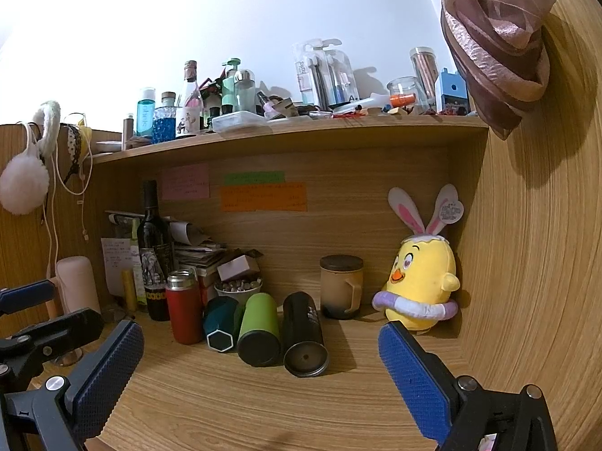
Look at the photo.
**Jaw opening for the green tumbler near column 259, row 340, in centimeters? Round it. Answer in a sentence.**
I'd say 6 cm.

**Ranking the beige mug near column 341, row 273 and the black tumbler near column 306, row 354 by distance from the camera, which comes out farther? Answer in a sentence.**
The beige mug is farther.

